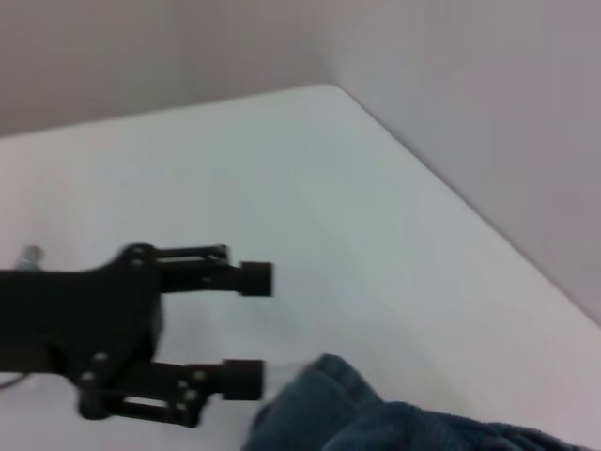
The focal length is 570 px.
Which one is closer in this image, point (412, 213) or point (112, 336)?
point (112, 336)

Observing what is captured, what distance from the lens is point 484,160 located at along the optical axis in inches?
19.11

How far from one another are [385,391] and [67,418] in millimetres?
199

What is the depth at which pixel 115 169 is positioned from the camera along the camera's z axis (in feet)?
1.833

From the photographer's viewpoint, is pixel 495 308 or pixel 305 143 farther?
pixel 305 143

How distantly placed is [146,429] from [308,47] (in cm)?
53.8

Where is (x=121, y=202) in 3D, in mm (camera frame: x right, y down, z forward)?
(-168, -22, 519)

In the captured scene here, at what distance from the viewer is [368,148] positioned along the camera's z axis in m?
0.595

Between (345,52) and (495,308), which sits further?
(345,52)

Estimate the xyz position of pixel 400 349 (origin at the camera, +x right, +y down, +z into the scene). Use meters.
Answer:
(0.065, 0.085, 0.398)

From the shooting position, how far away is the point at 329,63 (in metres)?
0.703

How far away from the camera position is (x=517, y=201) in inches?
18.00

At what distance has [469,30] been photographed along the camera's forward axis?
1.524 feet

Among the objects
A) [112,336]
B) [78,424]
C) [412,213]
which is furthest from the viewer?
[412,213]

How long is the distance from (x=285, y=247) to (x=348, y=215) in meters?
0.071

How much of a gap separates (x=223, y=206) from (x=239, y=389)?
0.946ft

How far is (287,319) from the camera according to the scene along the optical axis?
1.362ft

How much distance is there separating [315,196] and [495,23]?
0.683 ft

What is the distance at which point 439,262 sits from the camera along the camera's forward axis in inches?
18.29

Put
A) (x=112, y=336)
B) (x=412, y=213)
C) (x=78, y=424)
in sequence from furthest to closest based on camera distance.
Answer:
(x=412, y=213) → (x=78, y=424) → (x=112, y=336)

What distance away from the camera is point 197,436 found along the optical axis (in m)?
0.344

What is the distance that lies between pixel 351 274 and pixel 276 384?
0.116m

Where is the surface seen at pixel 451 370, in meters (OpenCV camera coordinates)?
(0.097, 0.097, 0.384)
